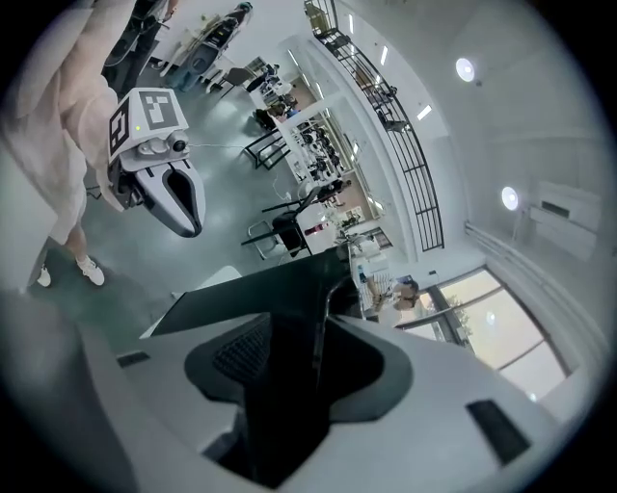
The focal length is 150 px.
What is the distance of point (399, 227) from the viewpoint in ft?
12.330

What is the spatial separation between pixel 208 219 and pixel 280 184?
1.937m

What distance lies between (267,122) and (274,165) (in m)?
1.523

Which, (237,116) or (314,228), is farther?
(237,116)

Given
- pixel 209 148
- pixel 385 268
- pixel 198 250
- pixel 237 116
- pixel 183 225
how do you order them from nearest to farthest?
pixel 183 225, pixel 198 250, pixel 209 148, pixel 237 116, pixel 385 268

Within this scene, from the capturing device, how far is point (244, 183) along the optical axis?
1.910 meters

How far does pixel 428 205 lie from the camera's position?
126.55 inches

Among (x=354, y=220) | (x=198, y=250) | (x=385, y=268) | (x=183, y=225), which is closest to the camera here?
(x=183, y=225)

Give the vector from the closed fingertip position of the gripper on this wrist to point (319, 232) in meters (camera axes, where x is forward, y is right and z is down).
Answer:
(1.743, 0.250, -0.194)

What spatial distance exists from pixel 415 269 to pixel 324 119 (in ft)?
16.200

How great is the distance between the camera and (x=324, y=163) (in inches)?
143.41

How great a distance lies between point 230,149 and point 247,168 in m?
0.383

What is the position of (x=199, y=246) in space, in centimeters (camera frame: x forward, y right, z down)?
(112.4, -88.3, 2.2)

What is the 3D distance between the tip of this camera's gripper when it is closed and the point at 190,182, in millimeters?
217

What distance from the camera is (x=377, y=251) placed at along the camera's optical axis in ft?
14.422

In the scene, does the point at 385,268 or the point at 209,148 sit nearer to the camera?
the point at 209,148

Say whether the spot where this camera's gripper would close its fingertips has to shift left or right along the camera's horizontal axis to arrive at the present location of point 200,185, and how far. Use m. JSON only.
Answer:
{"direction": "left", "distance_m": 0.146}

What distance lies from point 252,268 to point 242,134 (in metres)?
2.389

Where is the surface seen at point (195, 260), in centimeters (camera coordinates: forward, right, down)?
(105.8, -87.4, 14.1)

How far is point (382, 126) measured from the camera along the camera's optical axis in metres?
2.706

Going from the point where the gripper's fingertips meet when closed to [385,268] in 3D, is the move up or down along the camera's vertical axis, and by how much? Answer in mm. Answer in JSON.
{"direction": "down", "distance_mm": 731}

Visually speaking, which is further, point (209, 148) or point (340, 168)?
point (340, 168)

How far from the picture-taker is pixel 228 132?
6.114ft

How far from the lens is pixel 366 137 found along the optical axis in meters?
3.260

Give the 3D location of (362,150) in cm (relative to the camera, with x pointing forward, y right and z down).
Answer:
(421.1, 206.9, -313.1)

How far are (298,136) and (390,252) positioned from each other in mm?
4777

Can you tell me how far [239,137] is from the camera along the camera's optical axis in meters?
2.082
